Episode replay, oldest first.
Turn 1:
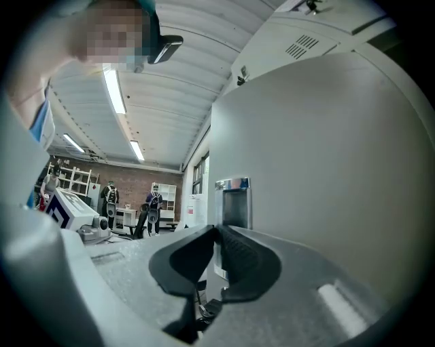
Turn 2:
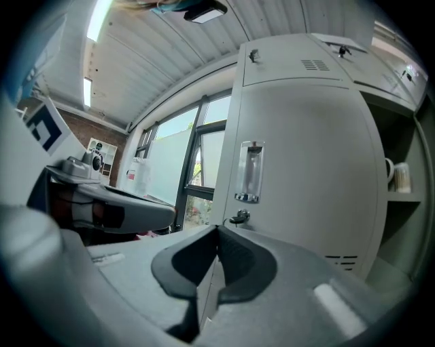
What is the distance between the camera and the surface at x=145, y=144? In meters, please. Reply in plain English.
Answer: Relative to the camera, the surface at x=145, y=144 sits at a depth of 2.7 m.
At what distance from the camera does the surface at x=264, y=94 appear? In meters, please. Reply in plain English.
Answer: The z-distance from the camera to the surface at x=264, y=94 is 0.2 m.
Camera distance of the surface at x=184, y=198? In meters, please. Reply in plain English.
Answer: The surface at x=184, y=198 is at a depth of 1.3 m.
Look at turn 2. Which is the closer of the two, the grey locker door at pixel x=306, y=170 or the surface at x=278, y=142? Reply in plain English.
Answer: The nearer to the camera, of the grey locker door at pixel x=306, y=170 and the surface at x=278, y=142, is the grey locker door at pixel x=306, y=170.
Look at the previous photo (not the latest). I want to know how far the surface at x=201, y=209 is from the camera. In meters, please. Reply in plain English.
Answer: The range from the camera to the surface at x=201, y=209 is 1.2 m.
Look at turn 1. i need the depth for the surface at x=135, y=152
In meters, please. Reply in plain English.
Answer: The surface at x=135, y=152 is at a depth of 2.6 m.
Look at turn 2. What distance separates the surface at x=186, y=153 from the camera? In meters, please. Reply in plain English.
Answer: Measured from the camera, the surface at x=186, y=153 is 1.4 m away.
